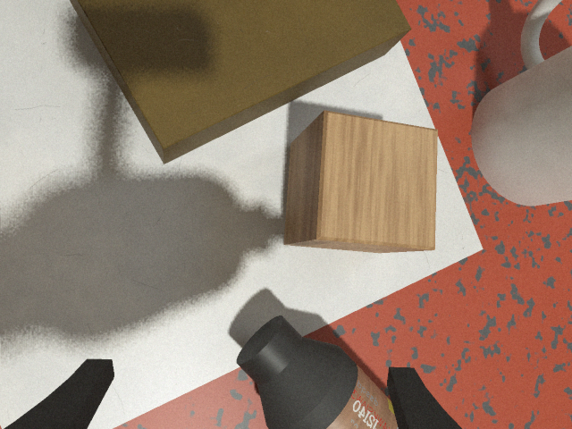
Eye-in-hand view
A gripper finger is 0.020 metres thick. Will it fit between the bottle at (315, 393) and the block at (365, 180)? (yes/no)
yes

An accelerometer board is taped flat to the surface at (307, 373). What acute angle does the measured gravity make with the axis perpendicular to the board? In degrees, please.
33

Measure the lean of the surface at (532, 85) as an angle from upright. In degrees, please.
0

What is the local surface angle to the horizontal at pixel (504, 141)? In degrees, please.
90

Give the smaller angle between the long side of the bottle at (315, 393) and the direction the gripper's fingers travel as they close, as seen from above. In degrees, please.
44

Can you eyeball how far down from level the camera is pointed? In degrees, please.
74

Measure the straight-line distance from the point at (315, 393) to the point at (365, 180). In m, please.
0.094

